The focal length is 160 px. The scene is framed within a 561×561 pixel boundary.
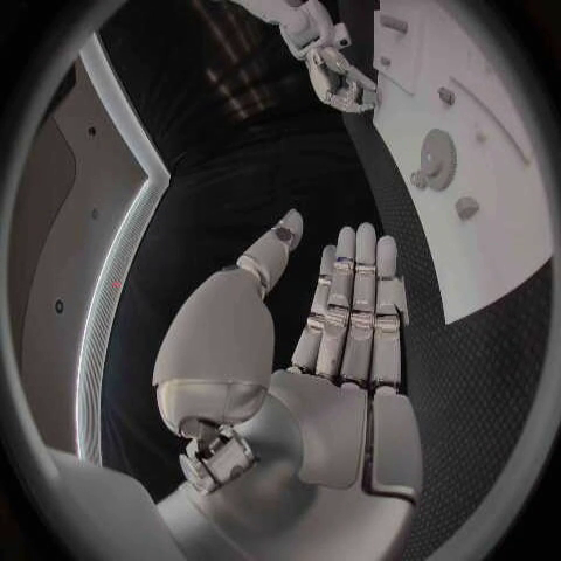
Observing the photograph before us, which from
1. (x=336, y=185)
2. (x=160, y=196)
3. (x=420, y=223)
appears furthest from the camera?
(x=160, y=196)

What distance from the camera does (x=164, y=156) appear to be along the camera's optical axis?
1183 mm

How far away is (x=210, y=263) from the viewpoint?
79.5cm

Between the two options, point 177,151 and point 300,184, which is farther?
point 177,151

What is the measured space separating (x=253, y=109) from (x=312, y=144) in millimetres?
518

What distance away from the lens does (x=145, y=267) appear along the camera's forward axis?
0.97 metres

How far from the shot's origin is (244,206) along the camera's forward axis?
87.4 centimetres

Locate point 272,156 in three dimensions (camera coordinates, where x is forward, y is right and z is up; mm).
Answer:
(978, -74, 692)

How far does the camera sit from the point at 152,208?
1.18 metres

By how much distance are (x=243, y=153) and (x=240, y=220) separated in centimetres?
60.1

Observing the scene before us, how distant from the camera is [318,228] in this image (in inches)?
27.34

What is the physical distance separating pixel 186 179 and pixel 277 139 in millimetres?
914

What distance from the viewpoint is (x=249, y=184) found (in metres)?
0.94

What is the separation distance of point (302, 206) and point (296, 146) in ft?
1.56

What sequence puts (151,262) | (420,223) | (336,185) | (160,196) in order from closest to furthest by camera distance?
(420,223) < (336,185) < (151,262) < (160,196)

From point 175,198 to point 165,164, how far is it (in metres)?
0.50

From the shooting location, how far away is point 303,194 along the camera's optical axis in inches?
31.12

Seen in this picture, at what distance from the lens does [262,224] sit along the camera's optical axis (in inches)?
31.25

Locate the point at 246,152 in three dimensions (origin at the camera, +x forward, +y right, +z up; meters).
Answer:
(1.092, -0.298, 0.815)

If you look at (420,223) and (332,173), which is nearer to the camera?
(420,223)

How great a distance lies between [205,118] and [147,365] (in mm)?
1484

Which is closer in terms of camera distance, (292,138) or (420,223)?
(420,223)

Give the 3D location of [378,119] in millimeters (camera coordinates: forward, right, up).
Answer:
(248, 213, 289)
